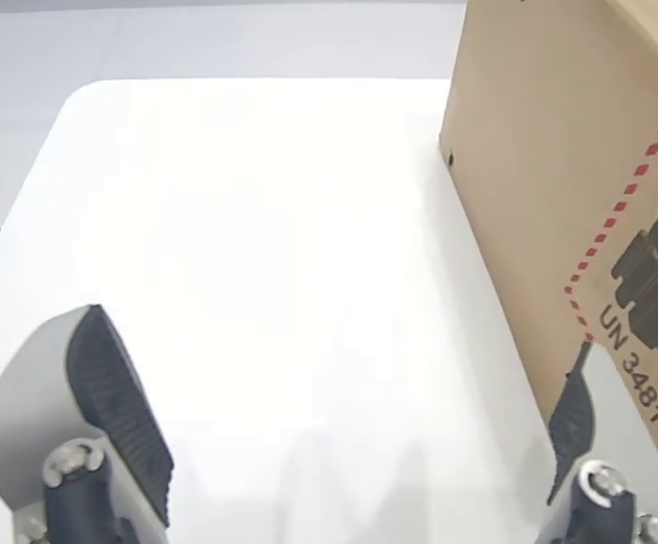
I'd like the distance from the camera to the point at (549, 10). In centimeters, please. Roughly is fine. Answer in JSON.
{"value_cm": 20}

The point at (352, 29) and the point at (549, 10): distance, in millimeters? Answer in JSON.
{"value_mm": 1689}

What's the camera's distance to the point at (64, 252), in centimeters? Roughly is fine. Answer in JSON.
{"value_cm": 31}

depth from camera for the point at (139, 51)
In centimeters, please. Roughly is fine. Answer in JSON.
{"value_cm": 163}

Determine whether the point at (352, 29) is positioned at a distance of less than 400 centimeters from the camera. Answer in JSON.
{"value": true}

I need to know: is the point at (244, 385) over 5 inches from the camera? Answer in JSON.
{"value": true}

